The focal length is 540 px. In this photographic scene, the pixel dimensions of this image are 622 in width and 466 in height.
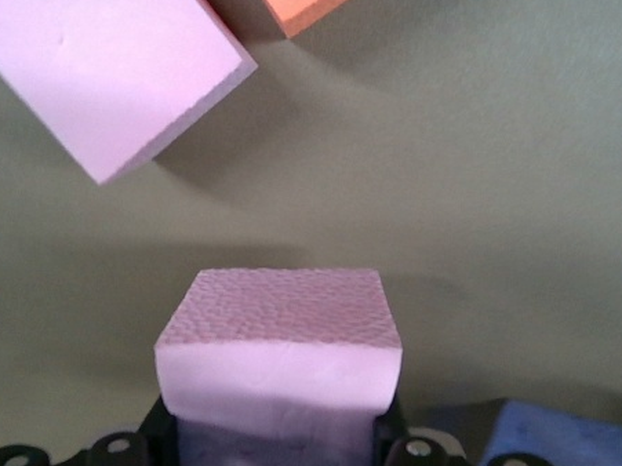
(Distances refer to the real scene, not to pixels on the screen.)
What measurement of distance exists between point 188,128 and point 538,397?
0.666 ft

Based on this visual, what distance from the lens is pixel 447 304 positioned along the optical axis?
0.241 m

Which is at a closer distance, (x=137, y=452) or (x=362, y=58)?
(x=137, y=452)

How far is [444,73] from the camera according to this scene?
0.705 feet

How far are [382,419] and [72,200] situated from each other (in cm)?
16.3

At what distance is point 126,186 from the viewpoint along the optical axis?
0.225m

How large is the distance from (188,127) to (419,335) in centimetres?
13.7

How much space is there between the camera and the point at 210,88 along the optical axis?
0.159 metres

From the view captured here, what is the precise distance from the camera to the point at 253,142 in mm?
221

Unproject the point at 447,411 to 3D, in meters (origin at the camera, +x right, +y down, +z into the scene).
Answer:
(0.065, 0.085, 0.255)

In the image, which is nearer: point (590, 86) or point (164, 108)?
point (164, 108)

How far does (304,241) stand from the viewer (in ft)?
0.763

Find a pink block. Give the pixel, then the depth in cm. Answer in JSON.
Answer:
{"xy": [277, 349], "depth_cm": 12.6}

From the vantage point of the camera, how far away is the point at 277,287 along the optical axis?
16.1 cm

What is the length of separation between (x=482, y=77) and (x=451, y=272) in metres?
0.084

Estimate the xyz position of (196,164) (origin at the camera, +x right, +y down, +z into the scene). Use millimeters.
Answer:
(-48, -29, 223)

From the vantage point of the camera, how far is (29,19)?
153 millimetres

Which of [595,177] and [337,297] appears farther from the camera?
[595,177]
